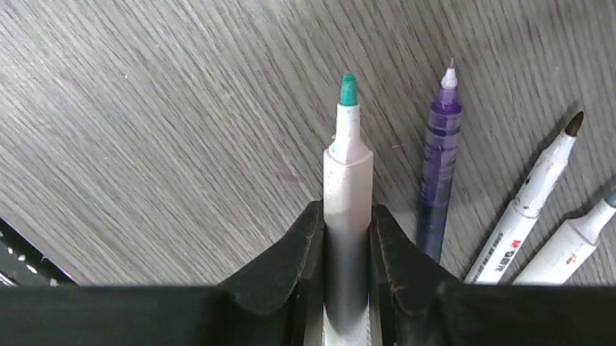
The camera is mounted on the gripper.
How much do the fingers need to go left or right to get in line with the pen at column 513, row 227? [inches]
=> right by 2.1 inches
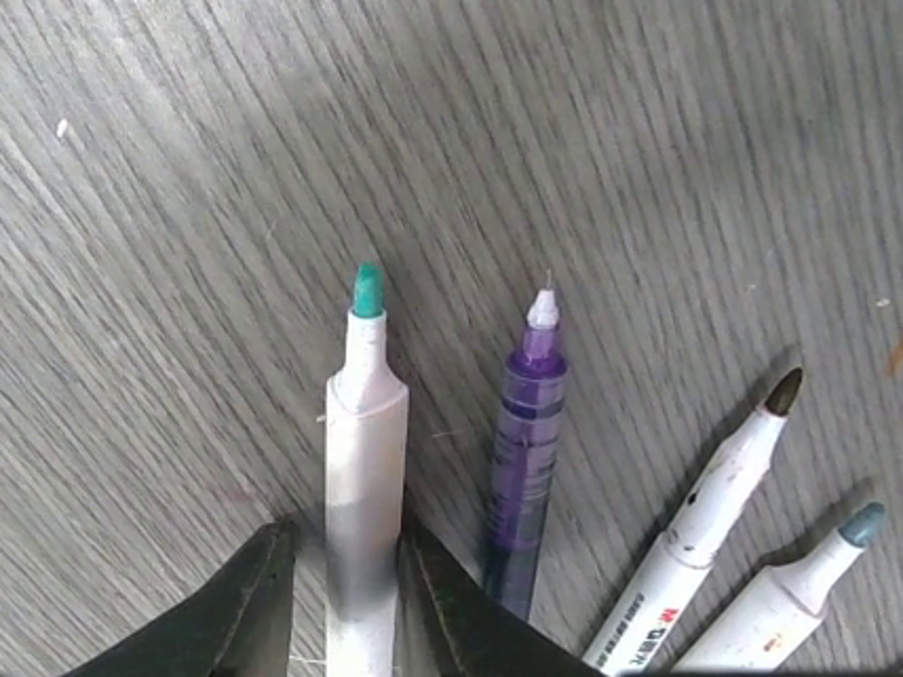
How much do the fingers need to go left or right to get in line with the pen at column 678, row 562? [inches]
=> right by 2.2 inches
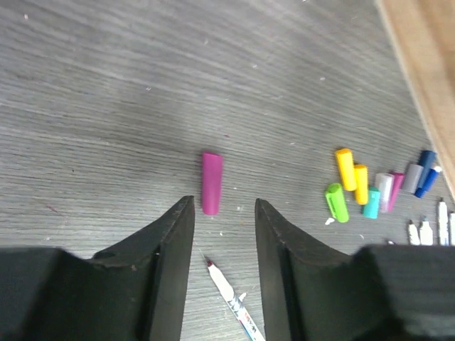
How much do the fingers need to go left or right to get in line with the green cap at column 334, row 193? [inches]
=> right by 3.7 inches
